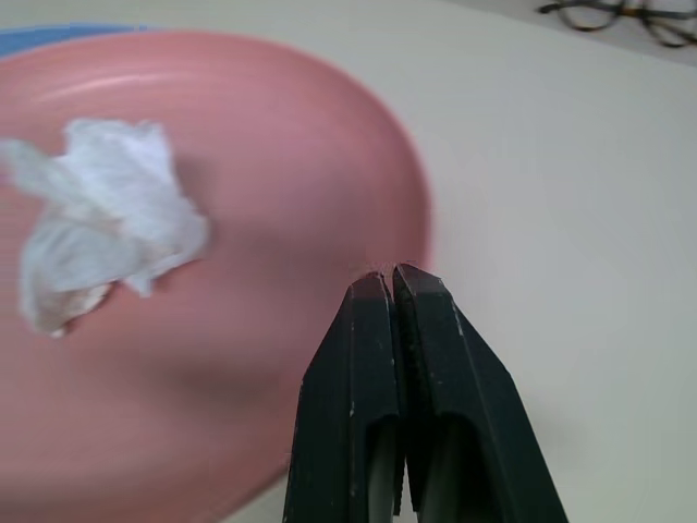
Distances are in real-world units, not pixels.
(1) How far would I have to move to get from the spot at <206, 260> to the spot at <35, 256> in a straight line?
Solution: My estimate is 5.0 cm.
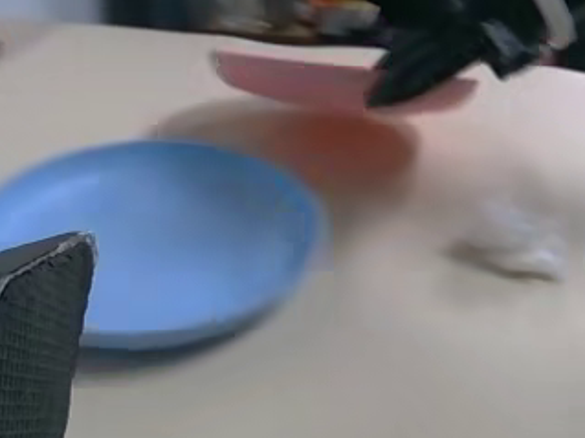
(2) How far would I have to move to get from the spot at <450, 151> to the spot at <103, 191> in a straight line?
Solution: My estimate is 24.1 cm.
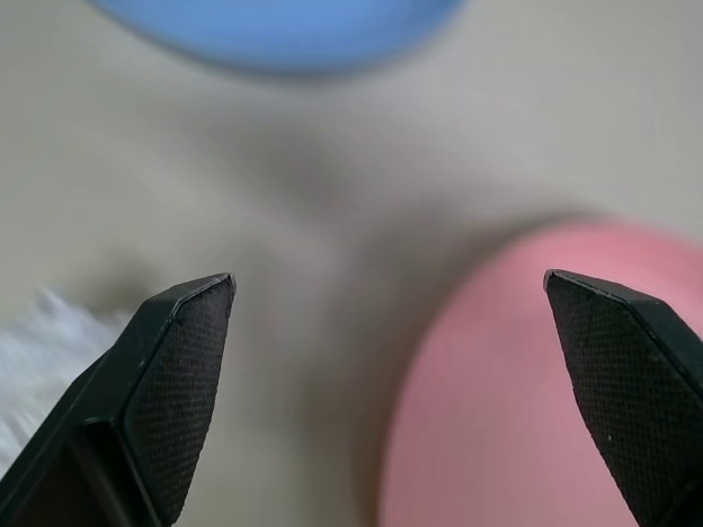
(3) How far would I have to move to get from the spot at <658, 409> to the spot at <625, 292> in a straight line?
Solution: My estimate is 2.2 cm.
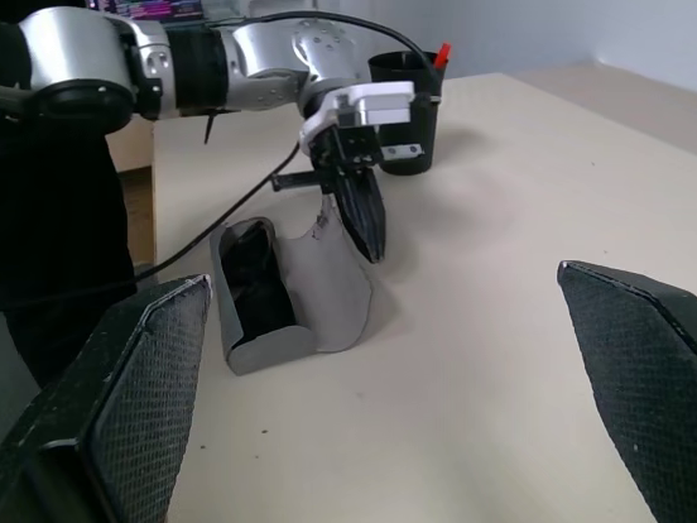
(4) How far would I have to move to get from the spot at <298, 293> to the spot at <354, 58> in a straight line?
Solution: My estimate is 19.9 cm.
